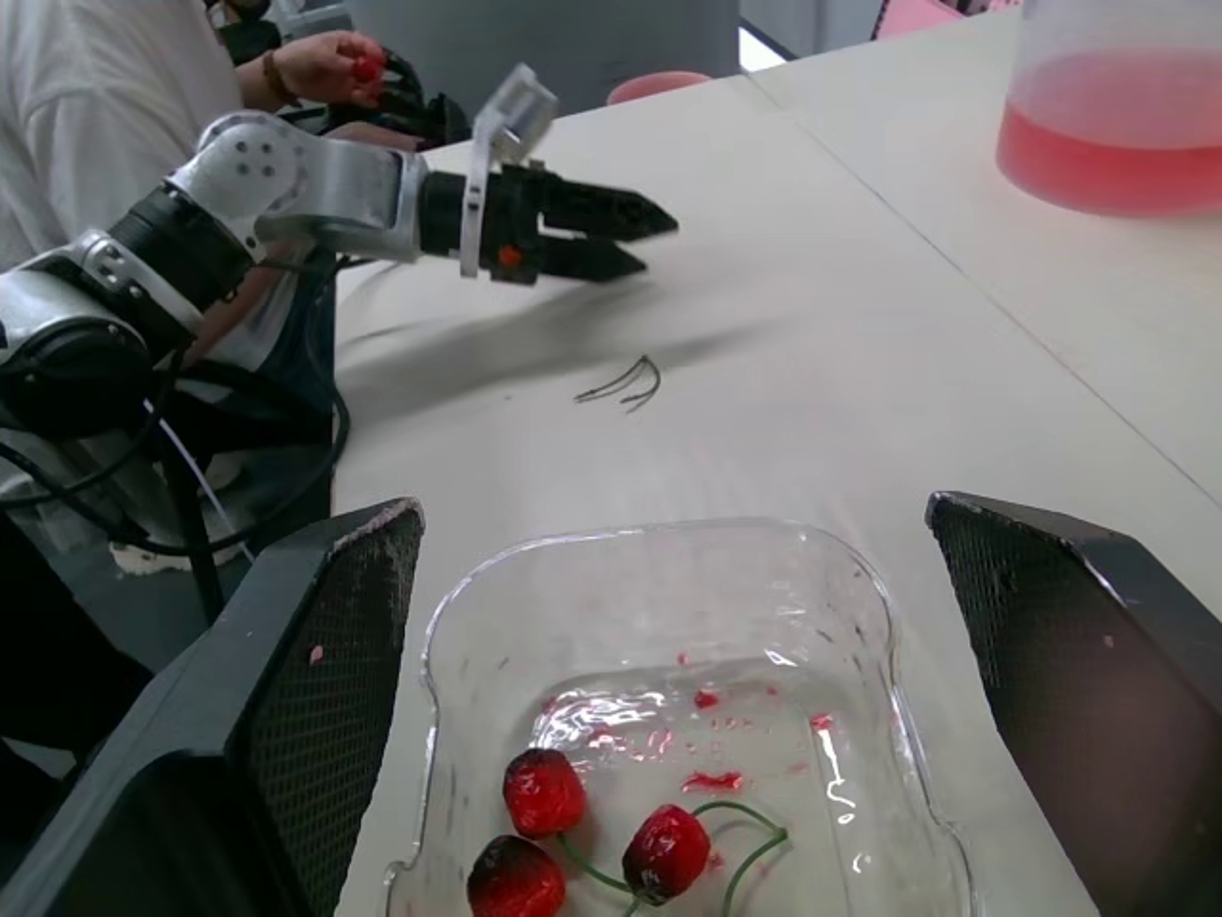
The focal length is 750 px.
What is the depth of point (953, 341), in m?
0.403
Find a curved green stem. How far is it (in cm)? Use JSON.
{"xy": [722, 803], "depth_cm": 25.2}
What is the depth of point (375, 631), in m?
0.081
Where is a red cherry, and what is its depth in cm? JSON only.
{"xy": [669, 851], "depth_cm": 22.3}
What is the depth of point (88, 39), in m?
0.678
